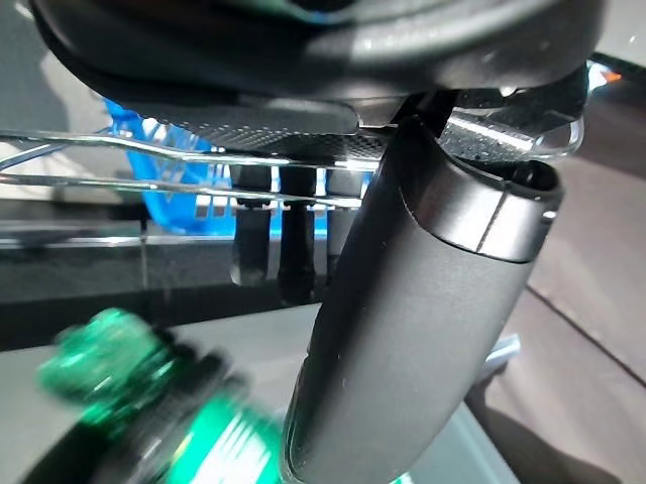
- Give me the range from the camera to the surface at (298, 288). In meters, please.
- 0.167 m.
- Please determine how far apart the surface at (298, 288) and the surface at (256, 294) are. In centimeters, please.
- 79.2 cm.
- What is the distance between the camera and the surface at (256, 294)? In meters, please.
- 0.923 m.
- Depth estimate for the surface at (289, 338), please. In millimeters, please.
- 943 mm.
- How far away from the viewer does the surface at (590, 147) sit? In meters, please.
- 0.865 m.
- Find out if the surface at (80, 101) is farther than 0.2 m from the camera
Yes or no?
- Yes.
